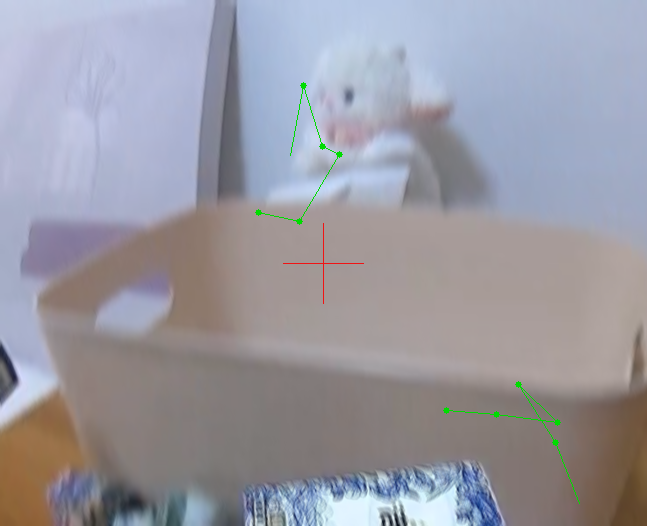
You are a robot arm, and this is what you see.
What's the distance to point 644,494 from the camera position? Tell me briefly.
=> About 31.4 cm.
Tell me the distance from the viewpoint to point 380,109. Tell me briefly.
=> Its depth is about 64.0 cm.
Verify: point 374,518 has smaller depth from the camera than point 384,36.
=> Yes.
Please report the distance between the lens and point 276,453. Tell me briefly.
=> The depth is 25.5 cm.
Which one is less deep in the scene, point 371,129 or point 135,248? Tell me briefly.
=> Point 135,248 sits closer.
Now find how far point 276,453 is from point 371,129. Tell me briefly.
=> About 44.9 cm apart.
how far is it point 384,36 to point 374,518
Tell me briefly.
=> Around 66.8 cm.
